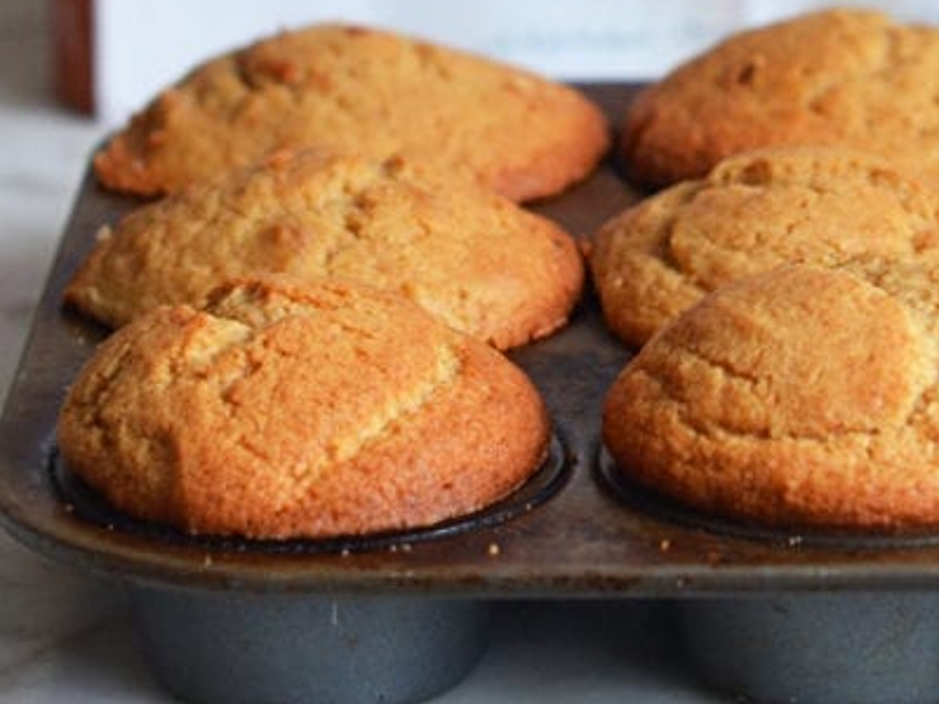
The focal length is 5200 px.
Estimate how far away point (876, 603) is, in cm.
68.0
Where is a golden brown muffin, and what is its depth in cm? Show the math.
Pixel: (358, 116)
Edge pixels: (118, 130), (603, 121)
Apparent size = sqrt((603 - 118)^2 + (130 - 121)^2) = 485 px
Real size: about 7.6 cm
Depth = focal length * real size / apparent size = 5200 * 7.6 / 485 = 81.5 cm
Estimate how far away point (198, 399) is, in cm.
68.3
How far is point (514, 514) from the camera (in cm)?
68.1
